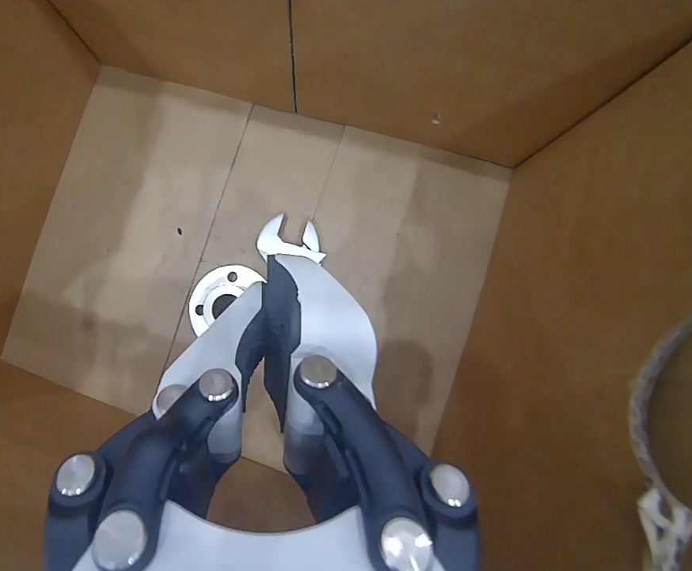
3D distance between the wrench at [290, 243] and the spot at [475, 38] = 13.7 cm
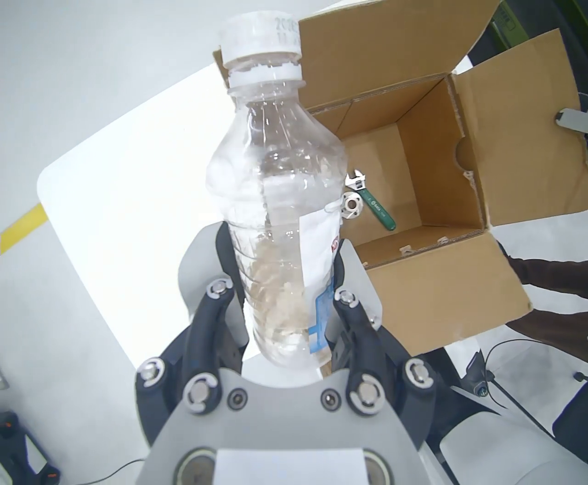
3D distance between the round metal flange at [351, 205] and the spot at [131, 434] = 162.5 cm
